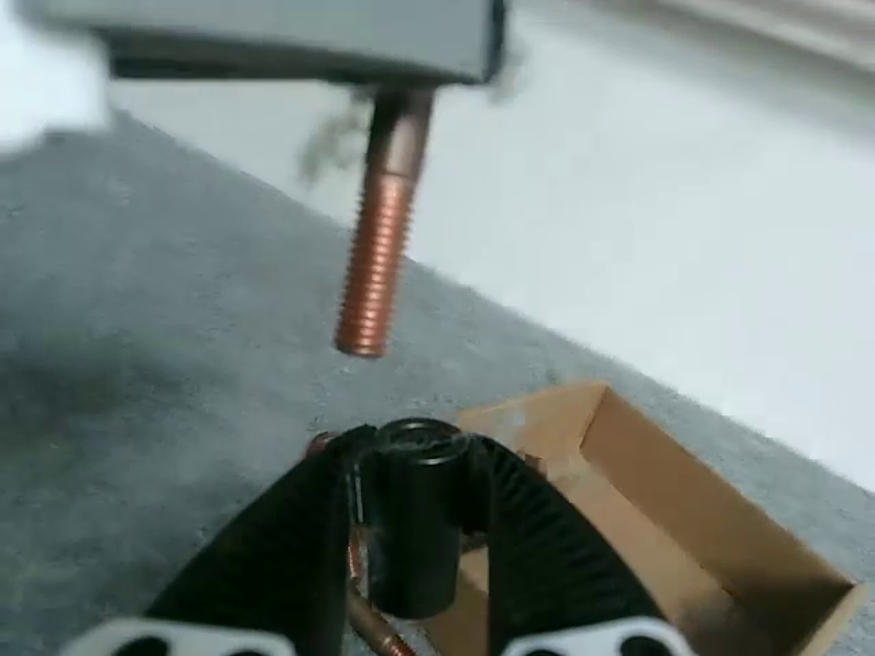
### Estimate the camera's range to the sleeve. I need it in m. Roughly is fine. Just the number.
0.11

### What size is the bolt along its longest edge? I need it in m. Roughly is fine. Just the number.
0.05

